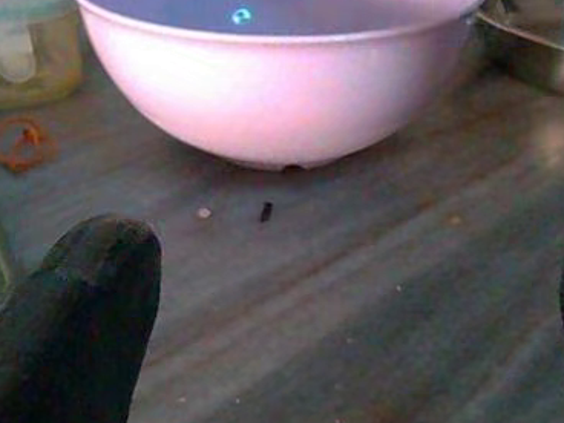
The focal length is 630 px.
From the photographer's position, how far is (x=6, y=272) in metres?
0.162

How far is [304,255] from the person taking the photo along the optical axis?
0.635ft

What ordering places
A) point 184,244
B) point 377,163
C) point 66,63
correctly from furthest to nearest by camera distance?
point 66,63 > point 377,163 > point 184,244

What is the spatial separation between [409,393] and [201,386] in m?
0.052

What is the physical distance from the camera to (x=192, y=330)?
169 mm

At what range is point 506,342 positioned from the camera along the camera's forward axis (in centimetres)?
16.4

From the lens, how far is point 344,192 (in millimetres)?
220

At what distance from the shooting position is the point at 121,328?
82 mm

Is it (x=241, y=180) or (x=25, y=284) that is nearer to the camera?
(x=25, y=284)

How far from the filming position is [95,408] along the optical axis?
0.240 ft

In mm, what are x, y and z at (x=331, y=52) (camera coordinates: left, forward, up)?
(-14, 169, 43)

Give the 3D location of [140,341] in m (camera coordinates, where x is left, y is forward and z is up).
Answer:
(0.021, 0.092, -0.019)

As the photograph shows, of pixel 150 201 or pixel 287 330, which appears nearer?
pixel 287 330

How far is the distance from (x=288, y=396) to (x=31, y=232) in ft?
0.349

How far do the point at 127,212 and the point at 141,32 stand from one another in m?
0.063

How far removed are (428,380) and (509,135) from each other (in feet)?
0.445

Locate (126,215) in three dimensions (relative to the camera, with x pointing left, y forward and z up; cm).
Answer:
(5.2, 21.2, -0.1)

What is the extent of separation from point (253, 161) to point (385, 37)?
6.7 centimetres

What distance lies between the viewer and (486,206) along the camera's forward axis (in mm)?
213

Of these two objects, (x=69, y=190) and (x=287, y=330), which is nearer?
(x=287, y=330)

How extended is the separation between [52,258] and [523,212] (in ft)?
0.559

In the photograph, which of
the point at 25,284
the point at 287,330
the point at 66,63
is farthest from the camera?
the point at 66,63

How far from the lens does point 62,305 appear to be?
7.1cm
